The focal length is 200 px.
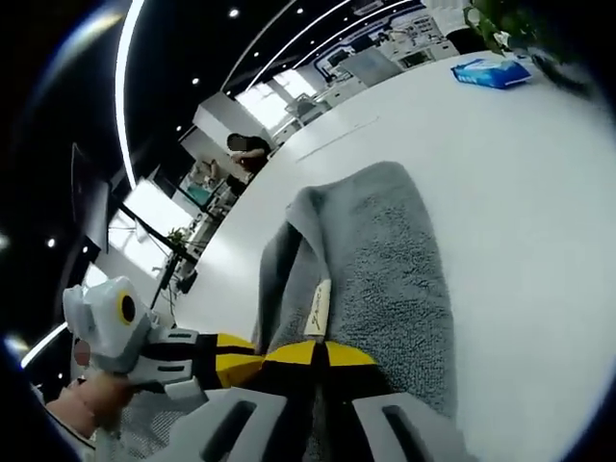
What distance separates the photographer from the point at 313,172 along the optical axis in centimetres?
39.6

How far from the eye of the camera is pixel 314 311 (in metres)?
0.131

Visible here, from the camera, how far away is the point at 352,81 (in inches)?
74.19

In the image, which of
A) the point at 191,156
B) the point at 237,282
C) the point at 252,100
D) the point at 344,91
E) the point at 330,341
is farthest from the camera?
the point at 252,100

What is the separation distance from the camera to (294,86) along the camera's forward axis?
14.378 feet

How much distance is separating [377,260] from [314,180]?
26.7 cm

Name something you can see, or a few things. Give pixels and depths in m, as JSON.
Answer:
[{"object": "towel", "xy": [385, 269], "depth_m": 0.127}, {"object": "label", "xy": [318, 310], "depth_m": 0.130}]

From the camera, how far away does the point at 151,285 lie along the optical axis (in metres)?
2.746

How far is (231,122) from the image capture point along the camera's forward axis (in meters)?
3.007

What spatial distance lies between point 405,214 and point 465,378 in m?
0.123

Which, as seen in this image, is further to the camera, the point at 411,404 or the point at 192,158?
the point at 192,158

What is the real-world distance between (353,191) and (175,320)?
0.653 meters

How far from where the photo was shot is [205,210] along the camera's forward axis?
1718 millimetres

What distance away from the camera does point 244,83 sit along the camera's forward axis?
344.2 cm

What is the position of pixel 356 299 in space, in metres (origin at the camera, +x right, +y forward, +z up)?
(0.026, 0.125, -0.034)

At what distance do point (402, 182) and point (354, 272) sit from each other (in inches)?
3.97

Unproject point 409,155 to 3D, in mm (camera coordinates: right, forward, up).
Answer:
(116, 214, 112)

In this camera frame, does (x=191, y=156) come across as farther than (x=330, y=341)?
Yes
